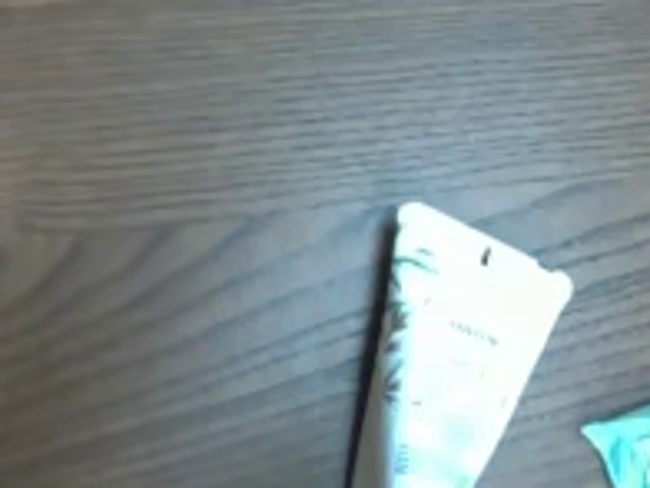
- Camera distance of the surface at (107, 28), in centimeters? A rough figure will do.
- About 42 centimeters from the camera.
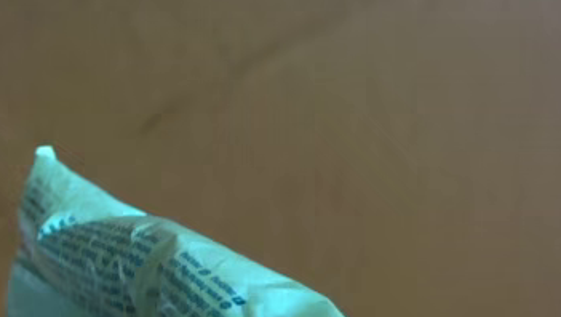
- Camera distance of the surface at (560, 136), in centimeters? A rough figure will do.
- About 30 centimeters from the camera.
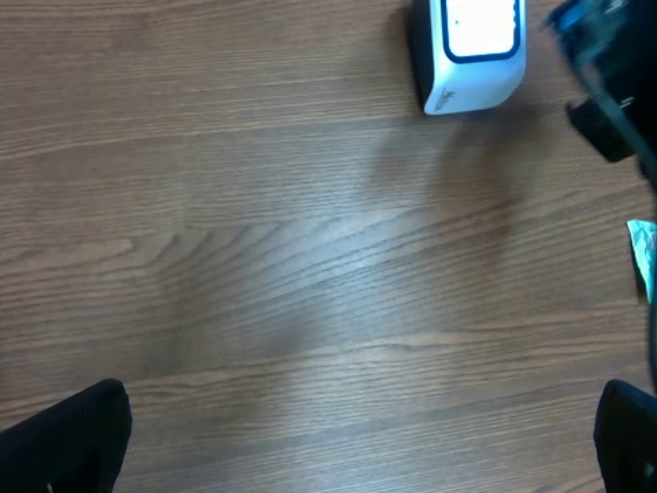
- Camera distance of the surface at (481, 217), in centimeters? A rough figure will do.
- About 43 centimeters from the camera.
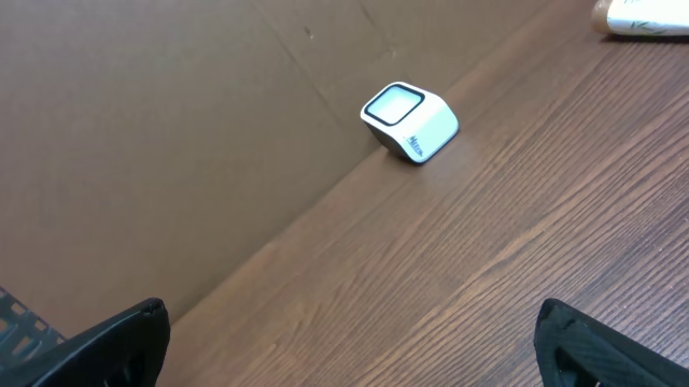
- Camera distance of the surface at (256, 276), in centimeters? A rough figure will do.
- About 56 centimeters from the camera.
